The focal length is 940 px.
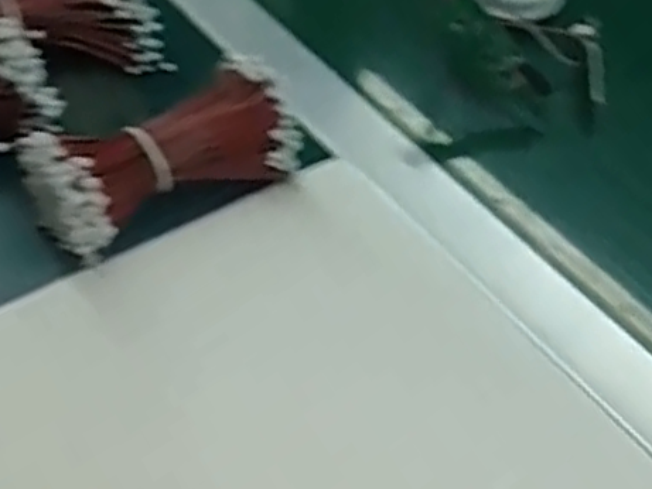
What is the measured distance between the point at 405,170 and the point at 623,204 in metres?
0.45

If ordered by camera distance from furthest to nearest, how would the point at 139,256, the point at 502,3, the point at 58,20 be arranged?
the point at 502,3, the point at 58,20, the point at 139,256

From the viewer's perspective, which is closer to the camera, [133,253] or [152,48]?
[133,253]

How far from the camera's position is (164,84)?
0.51 meters

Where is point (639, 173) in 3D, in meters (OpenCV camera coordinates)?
(0.304, -0.070, 0.913)

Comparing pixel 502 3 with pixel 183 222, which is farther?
pixel 502 3

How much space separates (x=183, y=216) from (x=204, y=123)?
0.149 ft

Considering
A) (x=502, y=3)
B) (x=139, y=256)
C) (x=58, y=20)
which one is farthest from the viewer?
(x=502, y=3)

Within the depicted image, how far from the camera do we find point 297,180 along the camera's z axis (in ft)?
1.48

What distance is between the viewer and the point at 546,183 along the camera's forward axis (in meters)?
0.92

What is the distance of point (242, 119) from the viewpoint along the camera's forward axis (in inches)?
16.78

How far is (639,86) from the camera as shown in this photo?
2.943 feet

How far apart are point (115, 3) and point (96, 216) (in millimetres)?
149

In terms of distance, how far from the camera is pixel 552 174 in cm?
91.7

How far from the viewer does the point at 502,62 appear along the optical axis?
0.49 meters

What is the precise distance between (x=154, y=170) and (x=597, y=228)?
2.039ft

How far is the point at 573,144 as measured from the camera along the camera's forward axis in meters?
0.90

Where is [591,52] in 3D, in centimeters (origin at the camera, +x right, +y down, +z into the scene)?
(15.1, -10.9, 53.1)

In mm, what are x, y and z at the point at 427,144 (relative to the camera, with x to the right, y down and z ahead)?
(60, -59, 548)

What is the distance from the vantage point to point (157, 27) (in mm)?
498

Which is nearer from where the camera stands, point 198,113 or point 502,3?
point 198,113

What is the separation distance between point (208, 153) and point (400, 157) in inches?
5.92

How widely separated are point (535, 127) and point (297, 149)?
164mm
